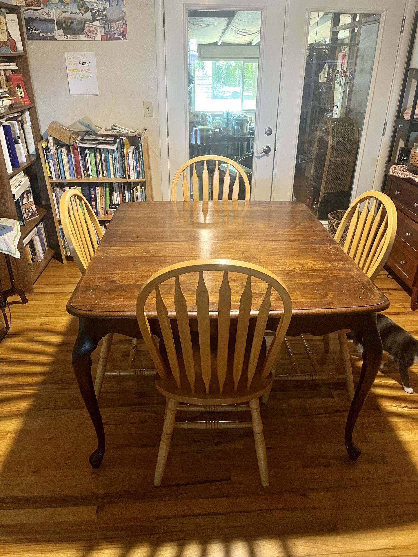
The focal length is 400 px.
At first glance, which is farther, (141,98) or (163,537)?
(141,98)

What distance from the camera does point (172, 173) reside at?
3203 millimetres

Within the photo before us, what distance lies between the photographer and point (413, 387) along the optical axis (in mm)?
1986

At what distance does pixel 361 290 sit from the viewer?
1335mm

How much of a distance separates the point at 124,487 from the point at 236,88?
2709 millimetres

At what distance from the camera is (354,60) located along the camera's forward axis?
2.95 metres

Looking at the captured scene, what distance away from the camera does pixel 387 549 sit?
131 cm

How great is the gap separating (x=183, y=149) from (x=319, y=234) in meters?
1.71

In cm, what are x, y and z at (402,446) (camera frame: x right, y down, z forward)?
(82, 71, 167)

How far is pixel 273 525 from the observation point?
137cm

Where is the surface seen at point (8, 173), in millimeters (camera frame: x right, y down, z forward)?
(-1258, -659, 2486)

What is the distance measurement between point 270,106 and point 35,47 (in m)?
1.74

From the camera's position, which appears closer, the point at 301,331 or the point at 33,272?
the point at 301,331

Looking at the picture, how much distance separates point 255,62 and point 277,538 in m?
2.92

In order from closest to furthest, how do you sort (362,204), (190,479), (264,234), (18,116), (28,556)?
(28,556), (190,479), (264,234), (18,116), (362,204)

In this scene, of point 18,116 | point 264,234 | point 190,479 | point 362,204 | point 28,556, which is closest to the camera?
point 28,556

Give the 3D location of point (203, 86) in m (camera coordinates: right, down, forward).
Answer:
(-0.04, -1.44, 2.96)

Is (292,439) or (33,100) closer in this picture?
(292,439)

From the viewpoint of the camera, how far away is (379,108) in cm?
308

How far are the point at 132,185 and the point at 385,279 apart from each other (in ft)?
6.75

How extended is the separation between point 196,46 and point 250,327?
7.44 feet

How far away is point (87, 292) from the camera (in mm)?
1325

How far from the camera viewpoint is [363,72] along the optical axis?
118 inches
